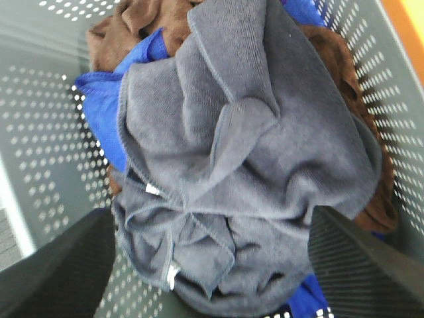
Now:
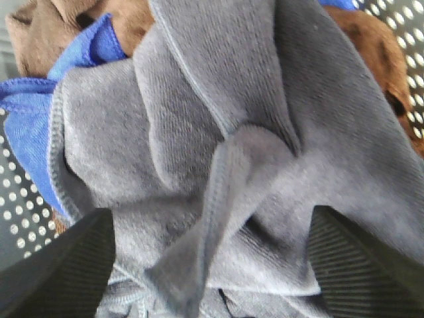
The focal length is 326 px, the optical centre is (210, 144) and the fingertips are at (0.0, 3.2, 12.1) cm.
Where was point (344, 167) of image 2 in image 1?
[307, 124]
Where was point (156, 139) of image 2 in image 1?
[187, 108]
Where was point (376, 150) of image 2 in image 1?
[324, 110]
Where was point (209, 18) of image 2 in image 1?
[224, 29]
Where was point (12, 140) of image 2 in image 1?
[87, 113]
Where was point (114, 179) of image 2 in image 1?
[157, 138]
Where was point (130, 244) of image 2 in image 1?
[167, 178]
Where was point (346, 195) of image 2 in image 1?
[310, 144]
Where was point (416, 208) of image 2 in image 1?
[349, 145]
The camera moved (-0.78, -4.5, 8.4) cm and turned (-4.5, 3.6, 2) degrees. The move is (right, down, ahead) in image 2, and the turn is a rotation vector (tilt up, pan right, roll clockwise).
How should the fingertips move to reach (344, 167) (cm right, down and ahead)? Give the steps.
In image 1: (307, 124)
Lens distortion: small
Corrected for the turn = (307, 124) rotated by (4.5, -3.6, -2) degrees = (285, 96)
Parallax in y = 96 − 167 = -71 px
Pixels from centre = 96 − 144 = -48 px
Depth = (focal length × move down − pixels from centre × move ahead) / parallax = (326 × (-4.5) − (-48) × 8.4) / (-71) = (-1467 − (-403.2)) / (-71) = -1063.8 / (-71) = 15.0 cm
Right of the camera = (x − centre x) × depth / focal length = (344 − 210) × 15.0 / 326 = 6.2 cm
Down from the camera = (y − centre y) × depth / focal length = (167 − 144) × 15.0 / 326 = 1.1 cm
Offset = (right, down, depth) − fingertips = (6.2, 1.1, 15.0) − (0.0, 3.2, 12.1) = (6.2, -2.1, 2.9) cm
Would the fingertips close on that exact spot? no
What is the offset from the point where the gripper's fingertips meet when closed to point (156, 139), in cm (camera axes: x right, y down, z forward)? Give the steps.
In image 1: (187, 108)
Lens distortion: small
Corrected for the turn = (187, 108) rotated by (4.5, -3.6, -2) degrees = (164, 83)
Parallax in y = 83 − 139 = -56 px
Pixels from centre = 83 − 144 = -61 px
Depth = (focal length × move down − pixels from centre × move ahead) / parallax = (326 × (-4.5) − (-61) × 8.4) / (-56) = (-1467 − (-512.4)) / (-56) = -954.6 / (-56) = 17.0 cm
Right of the camera = (x − centre x) × depth / focal length = (156 − 210) × 17.0 / 326 = -2.8 cm
Down from the camera = (y − centre y) × depth / focal length = (139 − 144) × 17.0 / 326 = -0.3 cm
Offset = (right, down, depth) − fingertips = (-2.8, -0.3, 17.0) − (0.0, 3.2, 12.1) = (-2.8, -3.5, 4.9) cm
Would the fingertips close on that exact spot? no
